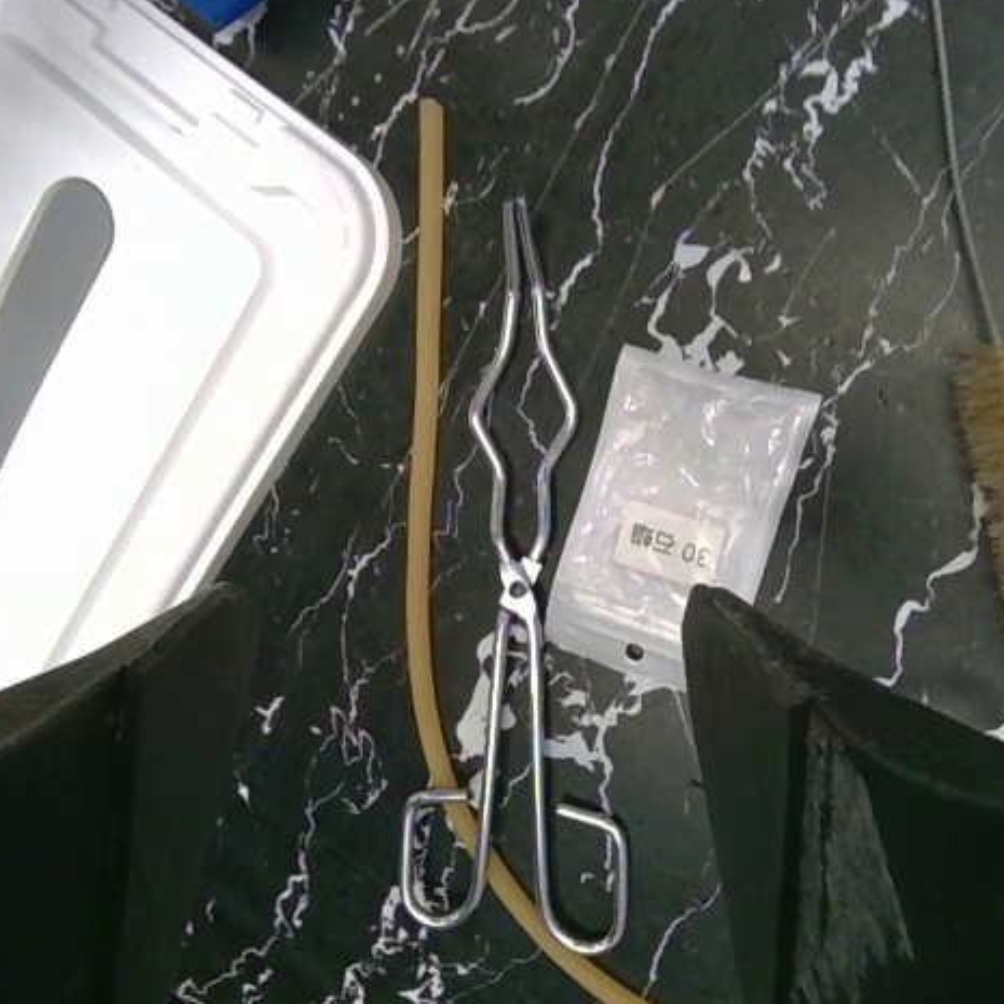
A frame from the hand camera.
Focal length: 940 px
If one person said the white lid is left of the white packet near 702,432 and another said the white packet near 702,432 is left of the white lid, which claim would be right, the second claim or the first claim?
[A] the first claim
[B] the second claim
A
Suppose a calibration error shifted a marker from the white lid to the white packet near 702,432. In which direction is the shift, left or right?
[A] left
[B] right
B
